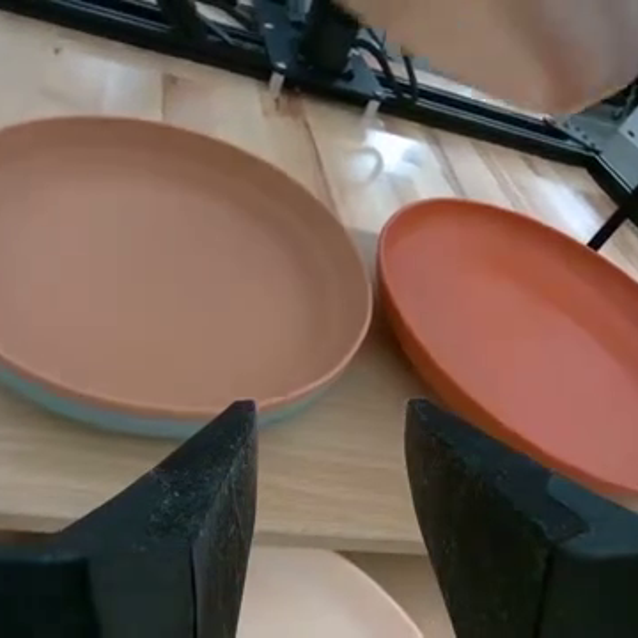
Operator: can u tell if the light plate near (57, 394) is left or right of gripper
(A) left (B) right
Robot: (A)
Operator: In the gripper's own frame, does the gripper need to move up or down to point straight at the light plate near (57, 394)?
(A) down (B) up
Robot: (A)
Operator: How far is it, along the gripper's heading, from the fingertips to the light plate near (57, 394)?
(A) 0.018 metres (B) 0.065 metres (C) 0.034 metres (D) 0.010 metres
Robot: (B)
